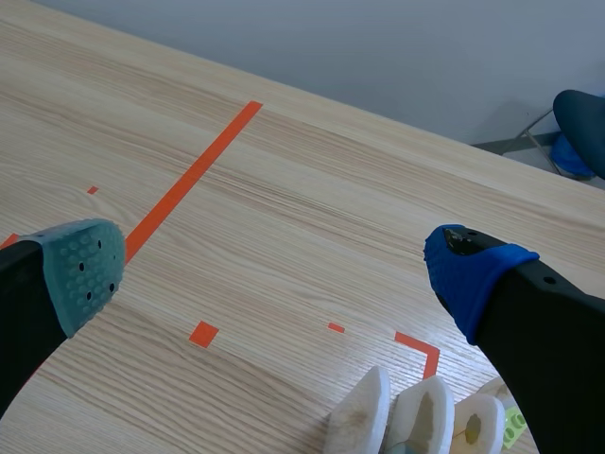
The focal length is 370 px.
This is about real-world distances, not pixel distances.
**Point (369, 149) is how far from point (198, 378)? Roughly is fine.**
Somewhere around 0.35 meters.

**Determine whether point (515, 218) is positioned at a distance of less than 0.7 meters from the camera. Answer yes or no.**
Yes

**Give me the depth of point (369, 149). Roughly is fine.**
It's 0.50 meters away.

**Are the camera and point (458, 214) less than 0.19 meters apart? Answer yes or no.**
No

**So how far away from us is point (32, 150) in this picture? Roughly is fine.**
0.43 meters or so.

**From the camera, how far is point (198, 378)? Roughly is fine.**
That's 0.30 meters.

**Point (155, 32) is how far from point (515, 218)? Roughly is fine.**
About 0.92 meters, straight-line.

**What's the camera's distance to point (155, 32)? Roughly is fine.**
Approximately 0.92 meters.

